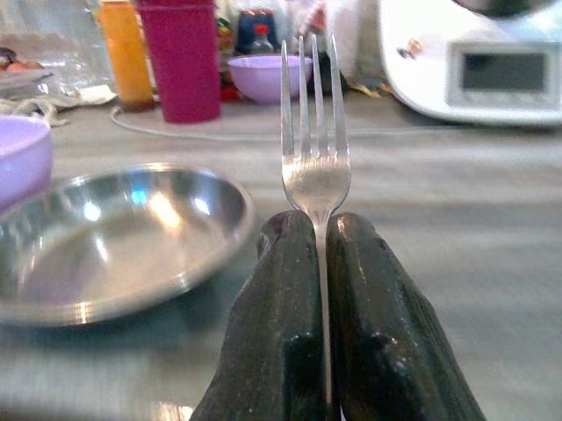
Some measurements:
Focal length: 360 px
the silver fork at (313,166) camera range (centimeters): 13
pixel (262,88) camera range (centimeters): 57
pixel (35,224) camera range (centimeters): 24
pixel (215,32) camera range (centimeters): 50
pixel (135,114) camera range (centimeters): 57
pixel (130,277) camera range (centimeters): 21
